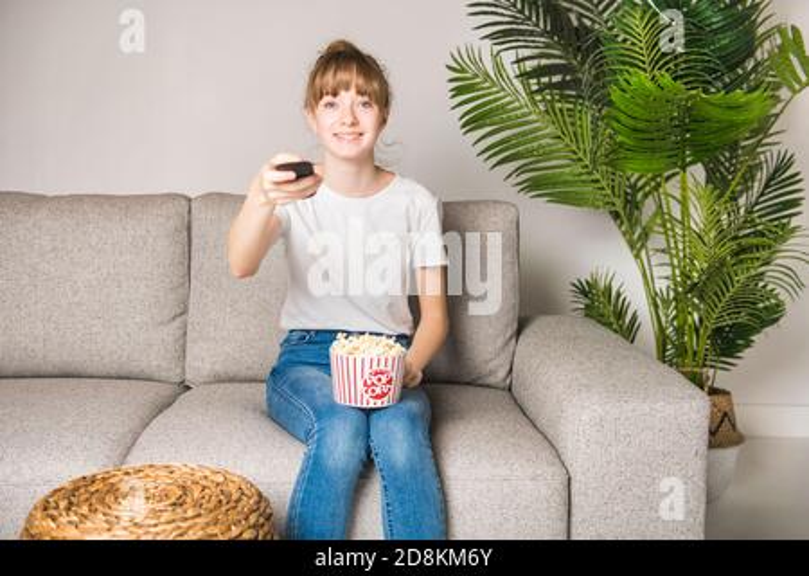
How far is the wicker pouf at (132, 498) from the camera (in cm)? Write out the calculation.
Edges: (26, 515), (274, 514)
True size ~ 36.7 cm
Size in pixels = sqrt((274 - 26)**2 + (515 - 514)**2) = 248 px
Focal length ~ 940 px
Depth = focal length * true size / size in pixels = 940 * 36.7 / 248 = 139.1 cm
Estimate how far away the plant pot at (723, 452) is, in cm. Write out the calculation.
Edges: (721, 387), (718, 499)
True size ~ 31.0 cm
Size in pixels = sqrt((721 - 718)**2 + (499 - 387)**2) = 112 px
Depth = focal length * true size / size in pixels = 940 * 31.0 / 112 = 260.2 cm
